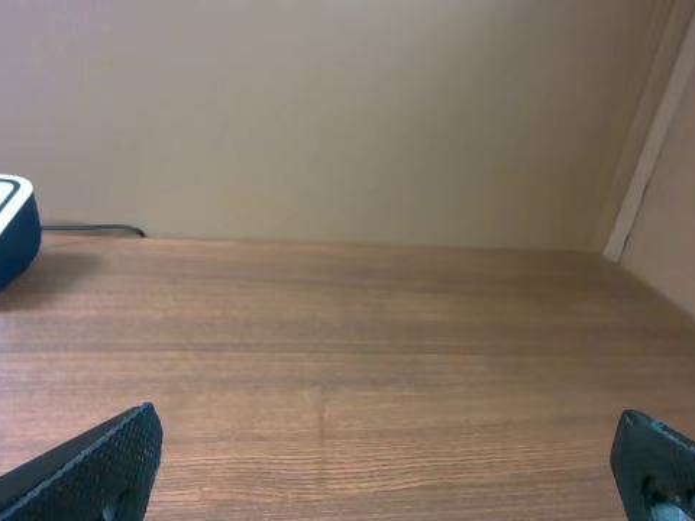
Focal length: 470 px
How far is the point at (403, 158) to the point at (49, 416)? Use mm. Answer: It's about 455 millimetres.
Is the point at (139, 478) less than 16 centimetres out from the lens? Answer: Yep.
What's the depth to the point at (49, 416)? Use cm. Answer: Its depth is about 33.5 centimetres.
